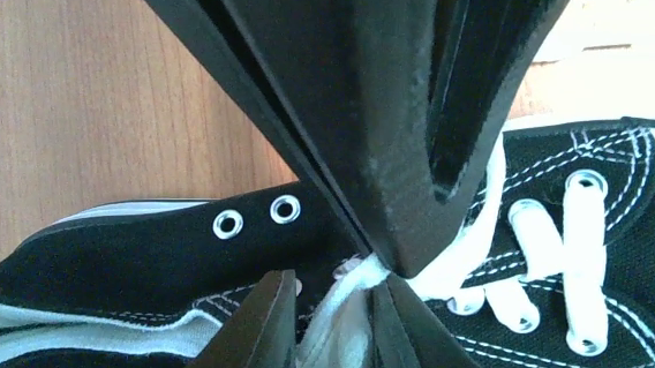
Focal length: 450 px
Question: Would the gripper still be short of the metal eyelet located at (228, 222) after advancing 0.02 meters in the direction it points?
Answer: yes

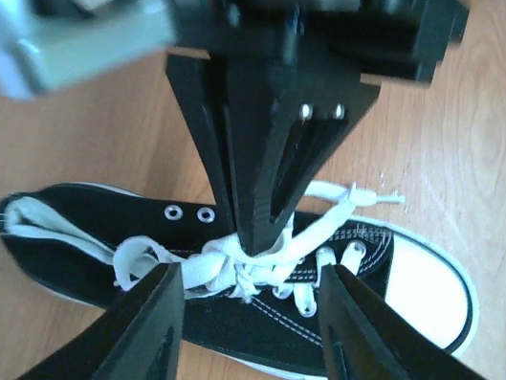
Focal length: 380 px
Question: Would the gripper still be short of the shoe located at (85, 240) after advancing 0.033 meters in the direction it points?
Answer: yes

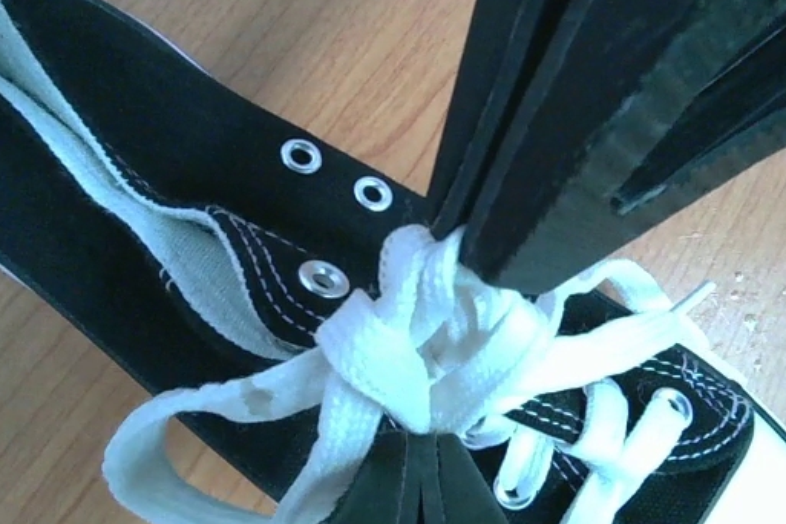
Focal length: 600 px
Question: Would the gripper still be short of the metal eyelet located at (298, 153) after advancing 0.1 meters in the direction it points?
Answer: no

